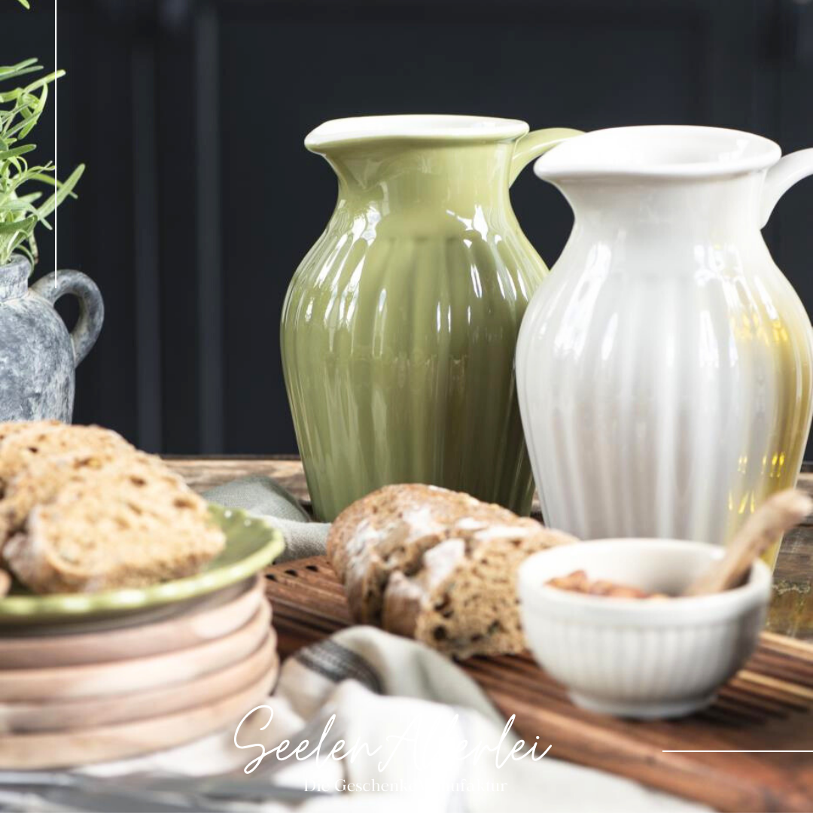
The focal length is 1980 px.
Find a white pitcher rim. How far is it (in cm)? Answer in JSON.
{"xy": [658, 153], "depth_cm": 99.5}
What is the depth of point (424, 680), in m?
0.848
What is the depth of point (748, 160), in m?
0.950
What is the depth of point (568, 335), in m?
0.977
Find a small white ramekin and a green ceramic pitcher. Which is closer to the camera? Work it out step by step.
Small white ramekin: at (639, 629), depth ≈ 79.4 cm
Green ceramic pitcher: at (415, 311), depth ≈ 107.4 cm
Comparison: 79.4 < 107.4
Closer: small white ramekin
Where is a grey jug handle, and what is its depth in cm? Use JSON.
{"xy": [85, 306], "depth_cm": 118.3}
